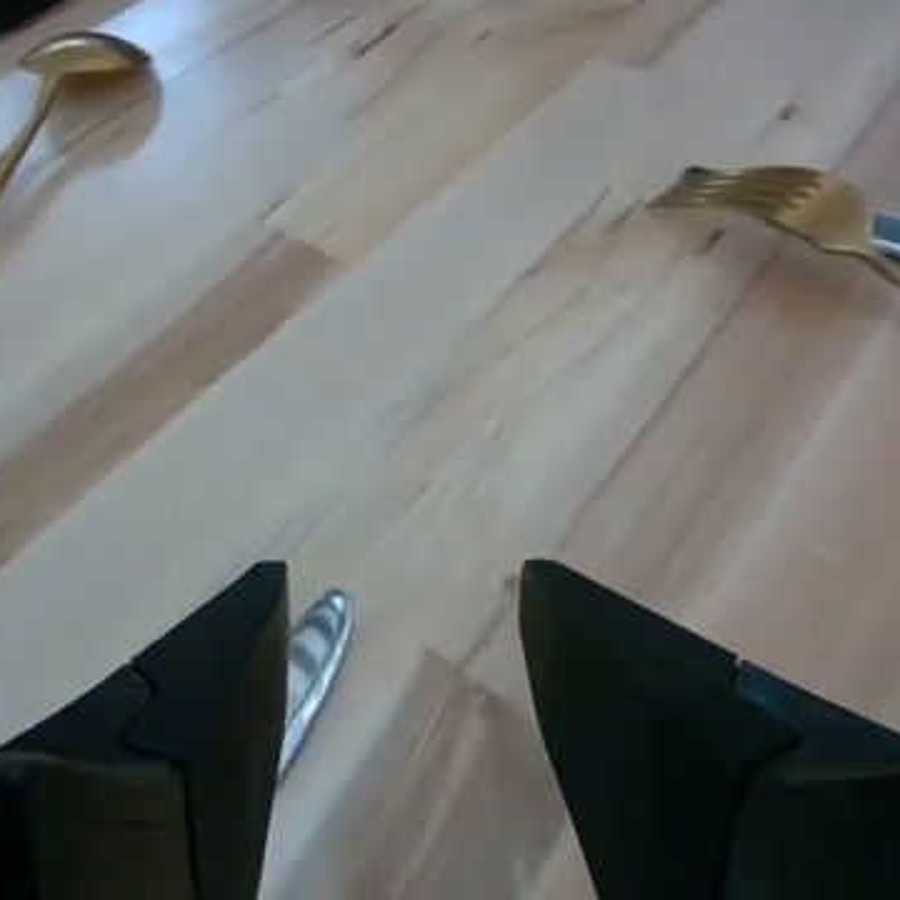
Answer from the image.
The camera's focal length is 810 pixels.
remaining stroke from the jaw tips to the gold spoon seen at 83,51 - 24.8 centimetres.
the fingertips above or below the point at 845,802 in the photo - Above.
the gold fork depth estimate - 22.5 centimetres.
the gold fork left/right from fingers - Right by 11.8 centimetres.
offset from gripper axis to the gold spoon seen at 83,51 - Left by 10.7 centimetres and up by 9.7 centimetres.
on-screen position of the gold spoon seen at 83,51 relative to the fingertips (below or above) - Above.
